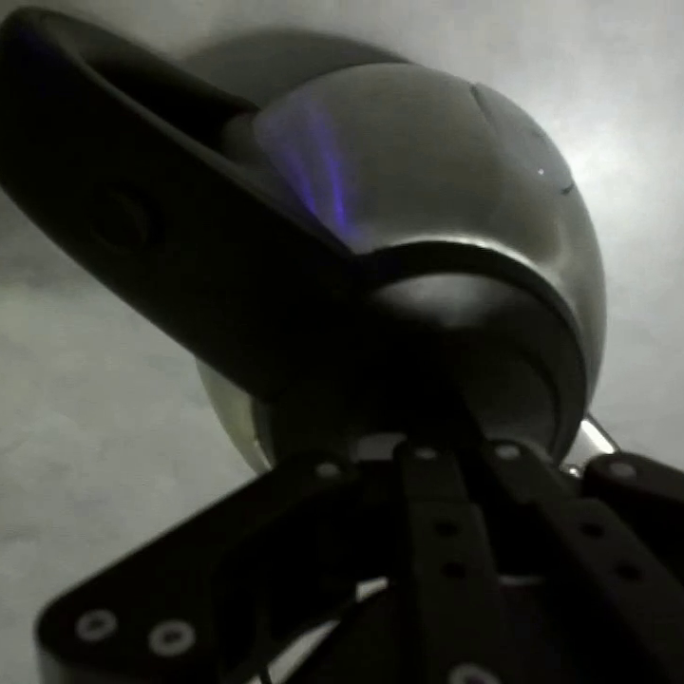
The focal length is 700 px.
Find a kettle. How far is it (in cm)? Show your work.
Position in the image: (342, 231)
Endpoints: (30, 217), (605, 302)
Span in pixels = sqrt((605 - 30)^2 + (302 - 217)^2) = 581 px
Physical span ≈ 13.9 cm
Distance = focal length * physical span / span in pixels = 700 * 13.9 / 581 = 16.7 cm
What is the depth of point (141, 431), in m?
0.43
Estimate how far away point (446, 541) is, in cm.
9.5
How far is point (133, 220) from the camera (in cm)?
14.8
